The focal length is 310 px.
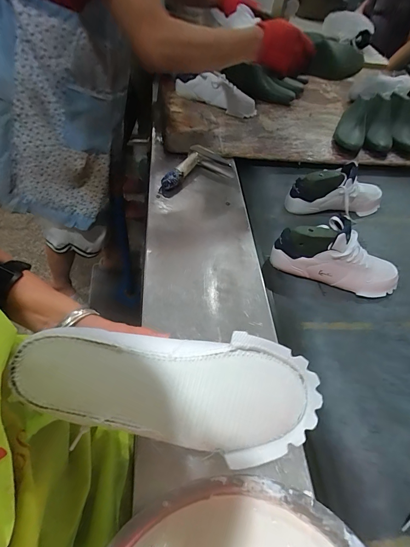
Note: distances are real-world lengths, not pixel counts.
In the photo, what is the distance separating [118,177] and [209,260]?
65.5cm

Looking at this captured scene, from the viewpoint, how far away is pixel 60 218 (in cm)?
91.8

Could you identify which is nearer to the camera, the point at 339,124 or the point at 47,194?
the point at 47,194

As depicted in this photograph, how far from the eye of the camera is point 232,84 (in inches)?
40.85

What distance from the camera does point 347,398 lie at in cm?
53.8

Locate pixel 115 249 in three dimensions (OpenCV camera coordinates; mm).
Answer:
(-403, -110, 1409)

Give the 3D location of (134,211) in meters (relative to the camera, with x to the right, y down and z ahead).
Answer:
(-0.362, -0.320, 1.599)

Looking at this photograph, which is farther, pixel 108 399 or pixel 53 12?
pixel 53 12

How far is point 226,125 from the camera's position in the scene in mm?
1024

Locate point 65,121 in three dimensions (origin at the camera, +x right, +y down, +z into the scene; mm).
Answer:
(-338, -368, 754)

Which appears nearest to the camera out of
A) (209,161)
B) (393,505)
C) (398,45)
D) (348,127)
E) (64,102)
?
(393,505)

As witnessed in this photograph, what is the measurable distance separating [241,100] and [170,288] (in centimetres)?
78.8

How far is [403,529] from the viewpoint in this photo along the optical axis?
431 mm

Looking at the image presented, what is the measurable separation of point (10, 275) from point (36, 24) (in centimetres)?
56.7

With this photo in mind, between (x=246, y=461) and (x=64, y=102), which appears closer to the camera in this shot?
(x=246, y=461)

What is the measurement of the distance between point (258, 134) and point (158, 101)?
36.4 centimetres

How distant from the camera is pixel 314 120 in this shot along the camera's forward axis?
43.12 inches

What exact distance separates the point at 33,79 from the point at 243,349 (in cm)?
76.6

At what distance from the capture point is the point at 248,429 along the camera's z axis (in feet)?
0.988

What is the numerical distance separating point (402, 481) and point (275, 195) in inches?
26.82

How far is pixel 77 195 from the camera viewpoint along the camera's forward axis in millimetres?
896

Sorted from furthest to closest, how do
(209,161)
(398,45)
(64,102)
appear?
(398,45) → (209,161) → (64,102)

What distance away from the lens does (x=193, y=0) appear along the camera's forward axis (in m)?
0.890
